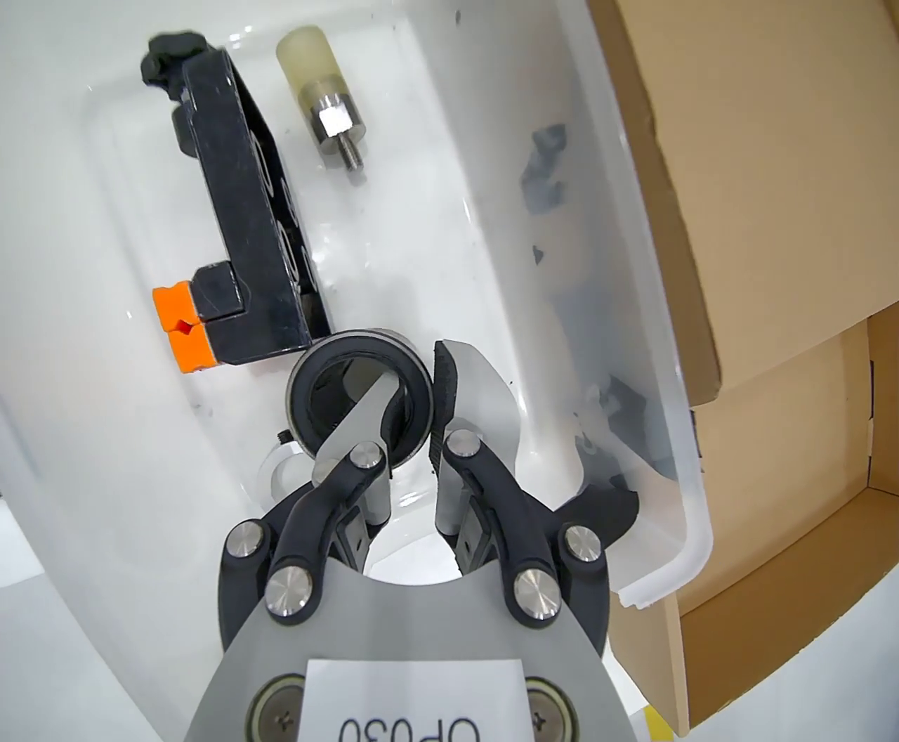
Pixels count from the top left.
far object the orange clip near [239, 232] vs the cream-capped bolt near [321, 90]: the cream-capped bolt
